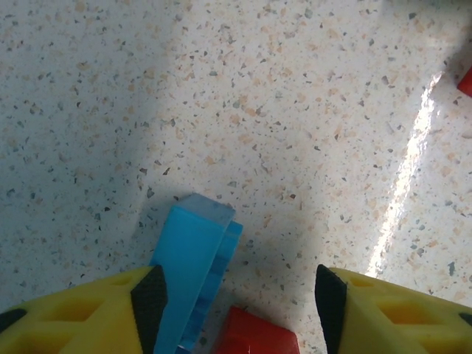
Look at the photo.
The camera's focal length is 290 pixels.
Query: Is the blue brick @ (193, 266) sitting left or right of the fingertips?
Result: Aligning the TCP with the blue brick @ (193, 266) requires a shift to the left.
Query: To aim at the red brick @ (254, 335), where should the TCP go, across and up or down in cm?
Result: The gripper is lined up with the red brick @ (254, 335) once it moves 0.6 cm right and 3.5 cm down.
Query: Camera-to-blue brick @ (193, 266) range in cm?
Result: Looking through the camera, the blue brick @ (193, 266) is about 9.3 cm away.
